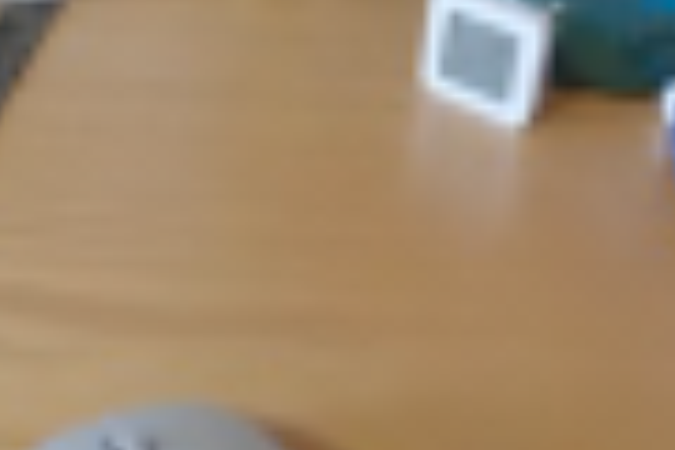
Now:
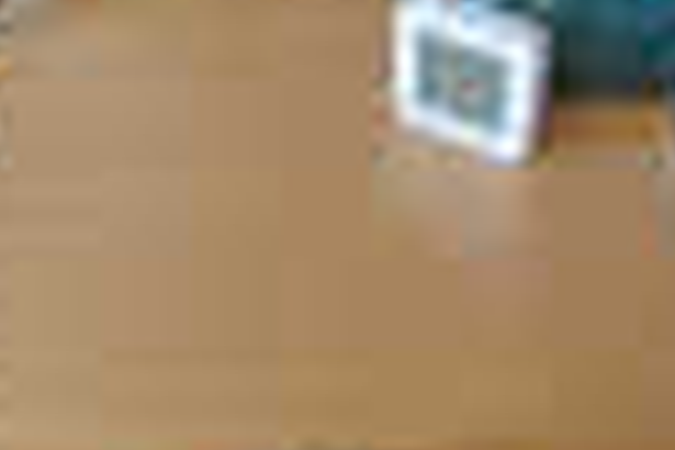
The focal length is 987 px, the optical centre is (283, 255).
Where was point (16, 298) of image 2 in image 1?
[88, 186]
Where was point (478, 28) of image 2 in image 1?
[497, 9]
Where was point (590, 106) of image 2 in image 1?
[584, 97]
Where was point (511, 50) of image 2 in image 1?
[523, 28]
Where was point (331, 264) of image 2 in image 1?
[359, 186]
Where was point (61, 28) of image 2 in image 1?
out of view
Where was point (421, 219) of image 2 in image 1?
[436, 163]
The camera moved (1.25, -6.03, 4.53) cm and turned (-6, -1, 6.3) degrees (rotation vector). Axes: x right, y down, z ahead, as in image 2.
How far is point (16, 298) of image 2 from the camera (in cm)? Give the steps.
In image 1: (88, 186)
Lens distortion: too large to triangulate
Estimated depth ≈ 26.8 cm
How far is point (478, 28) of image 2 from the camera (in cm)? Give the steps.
In image 1: (497, 9)
Lens distortion: too large to triangulate
Estimated depth ≈ 26.3 cm
